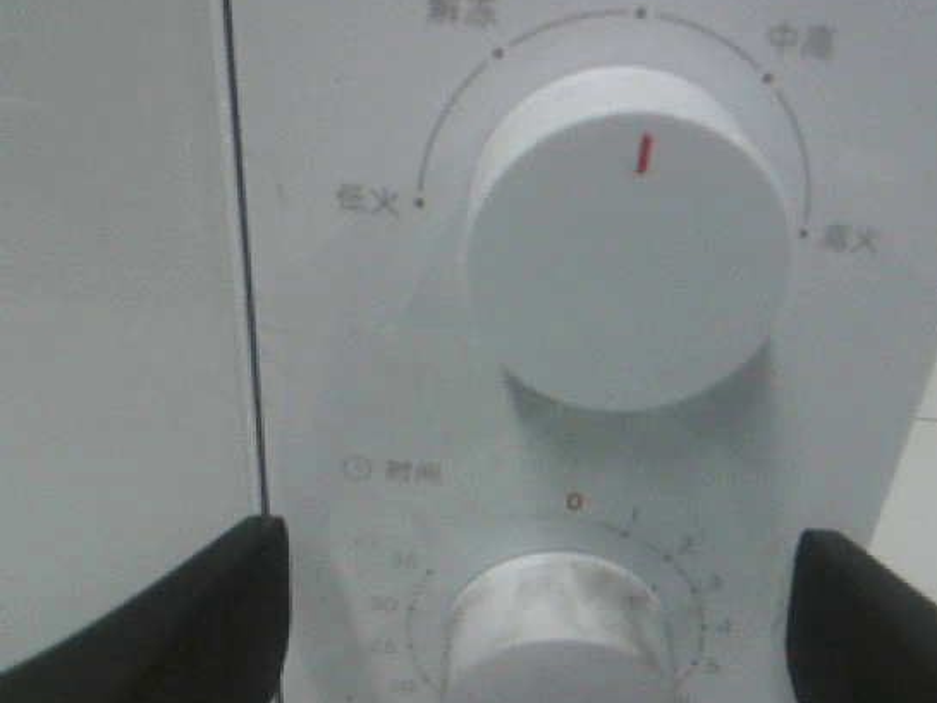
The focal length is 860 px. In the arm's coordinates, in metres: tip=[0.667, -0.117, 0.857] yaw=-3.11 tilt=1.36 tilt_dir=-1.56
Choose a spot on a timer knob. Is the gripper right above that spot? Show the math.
Timer knob: pixel (559, 667)
Where the gripper would land: (551, 581)
Gap right in the picture ≈ 0.003 m
Gap up in the picture ≈ -0.004 m
Picture right, in the arm's axes = (cos(yaw), sin(yaw)) = (cos(-3.11), sin(-3.11)) = (-1.000, -0.032)
Picture up, in the arm's axes = (-sin(yaw), cos(yaw)) = (0.032, -1.000)
Move = gap right * picture right + gap up * picture up = 0.003 * (-1.000, -0.032) + (-0.004) * (0.032, -1.000) = (-0.003, 0.004) m
Target = tip + move = (0.667, -0.117) + (-0.003, 0.004) = (0.664, -0.113) m
Distance to move = sqrt((-0.003)^2 + 0.004^2) = 0.005 m
Lined up (within 0.02 m)? 0.005 < 0.02, so yes
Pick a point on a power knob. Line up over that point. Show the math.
Power knob: pixel (628, 262)
Where the gripper would land: (551, 581)
Gap right in the picture ≈ 0.003 m
Gap up in the picture ≈ 0.002 m
Picture right, in the arm's axes = (cos(yaw), sin(yaw)) = (cos(-3.11), sin(-3.11)) = (-1.000, -0.032)
Picture up, in the arm's axes = (-sin(yaw), cos(yaw)) = (0.032, -1.000)
Move = gap right * picture right + gap up * picture up = 0.003 * (-1.000, -0.032) + 0.002 * (0.032, -1.000) = (-0.003, -0.002) m
Target = tip + move = (0.667, -0.117) + (-0.003, -0.002) = (0.664, -0.119) m
Distance to move = sqrt((-0.003)^2 + (-0.002)^2) = 0.004 m
Lined up before moving (within 0.02 m)? 0.004 < 0.02, so yes
